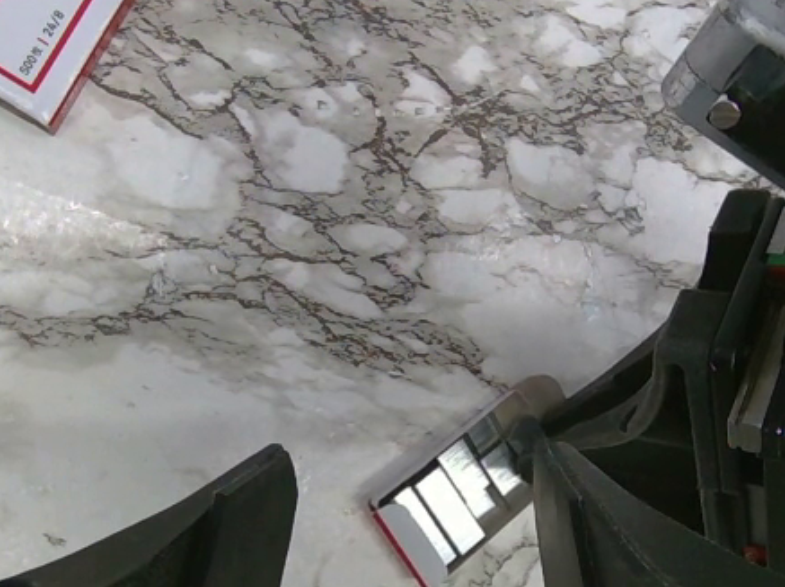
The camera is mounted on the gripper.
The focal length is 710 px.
Do you know how far the fingertips are from the red-and-white printed box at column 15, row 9? (in inches) Answer: around 6.1 in
